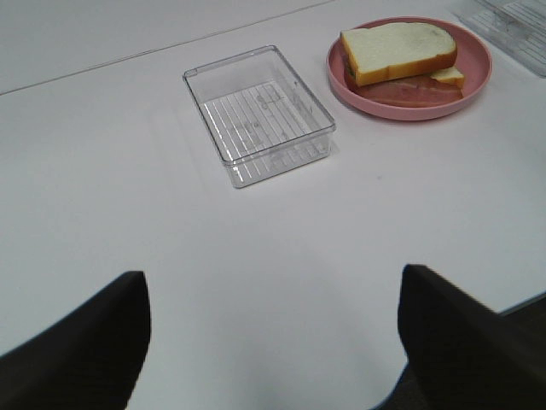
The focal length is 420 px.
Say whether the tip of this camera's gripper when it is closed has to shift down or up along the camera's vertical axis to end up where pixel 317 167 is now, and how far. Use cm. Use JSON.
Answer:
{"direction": "up", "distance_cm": 5.3}

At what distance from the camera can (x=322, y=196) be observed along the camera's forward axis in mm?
459

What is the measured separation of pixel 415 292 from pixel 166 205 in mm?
395

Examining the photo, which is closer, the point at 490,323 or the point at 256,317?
the point at 490,323

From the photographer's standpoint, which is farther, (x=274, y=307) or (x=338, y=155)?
(x=338, y=155)

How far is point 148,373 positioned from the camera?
353mm

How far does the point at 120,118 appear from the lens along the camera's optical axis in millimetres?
580

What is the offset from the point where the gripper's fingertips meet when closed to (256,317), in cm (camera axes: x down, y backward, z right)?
(8.5, -25.5, -1.3)

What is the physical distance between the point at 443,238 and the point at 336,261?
0.107 m

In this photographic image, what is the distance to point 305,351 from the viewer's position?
35.2cm

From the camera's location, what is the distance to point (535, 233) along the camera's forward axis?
1.333 ft

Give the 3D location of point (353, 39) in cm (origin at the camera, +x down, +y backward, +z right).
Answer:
(-19.4, -56.0, 10.9)

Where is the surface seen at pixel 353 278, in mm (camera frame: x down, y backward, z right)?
(86, -391, 76)

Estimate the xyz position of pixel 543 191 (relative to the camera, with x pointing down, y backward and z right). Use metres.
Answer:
(0.006, -0.437, 0.280)

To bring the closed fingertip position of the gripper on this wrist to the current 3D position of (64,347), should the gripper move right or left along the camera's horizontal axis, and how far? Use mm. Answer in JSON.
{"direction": "left", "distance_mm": 38}

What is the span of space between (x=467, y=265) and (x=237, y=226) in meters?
0.224

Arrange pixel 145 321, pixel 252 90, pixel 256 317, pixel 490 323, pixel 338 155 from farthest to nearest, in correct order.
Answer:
pixel 252 90 > pixel 338 155 > pixel 256 317 > pixel 145 321 > pixel 490 323

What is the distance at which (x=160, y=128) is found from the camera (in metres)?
0.559

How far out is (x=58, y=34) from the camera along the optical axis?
0.749m

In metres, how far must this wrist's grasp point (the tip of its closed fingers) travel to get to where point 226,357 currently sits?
0.262

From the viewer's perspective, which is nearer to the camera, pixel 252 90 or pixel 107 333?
pixel 107 333

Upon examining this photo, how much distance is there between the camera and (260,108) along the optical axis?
56.7cm

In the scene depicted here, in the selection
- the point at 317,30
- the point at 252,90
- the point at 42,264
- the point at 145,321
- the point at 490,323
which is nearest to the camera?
the point at 490,323

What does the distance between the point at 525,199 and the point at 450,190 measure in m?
0.072

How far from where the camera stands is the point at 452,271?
1.274 feet

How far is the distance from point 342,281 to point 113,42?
0.570m

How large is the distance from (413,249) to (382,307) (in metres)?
0.068
